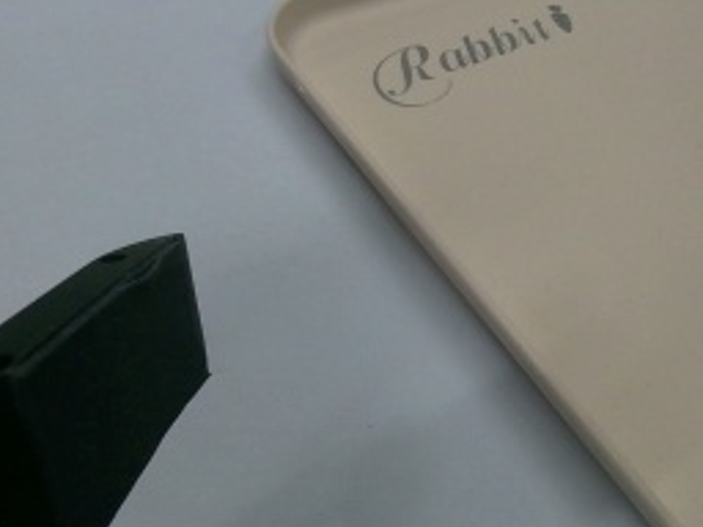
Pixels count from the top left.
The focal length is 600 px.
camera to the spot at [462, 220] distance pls 0.184 m
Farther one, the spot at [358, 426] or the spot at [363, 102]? the spot at [363, 102]
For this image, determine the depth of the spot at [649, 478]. 0.138 m
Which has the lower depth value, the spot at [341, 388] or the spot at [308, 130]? the spot at [341, 388]
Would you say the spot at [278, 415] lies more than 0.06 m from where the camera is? yep
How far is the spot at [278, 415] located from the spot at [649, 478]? 0.094 m
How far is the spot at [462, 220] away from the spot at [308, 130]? 0.065 m
